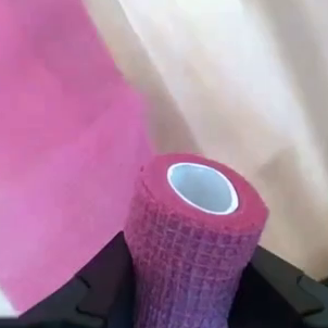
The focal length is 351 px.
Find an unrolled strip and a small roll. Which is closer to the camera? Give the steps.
Unrolled strip: at (19, 130), depth ~ 17.7 cm
Small roll: at (195, 250), depth ~ 7.1 cm
Comparison: 7.1 < 17.7
Answer: small roll
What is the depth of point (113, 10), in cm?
16.7
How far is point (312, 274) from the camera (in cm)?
21.4
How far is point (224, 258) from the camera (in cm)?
7.2
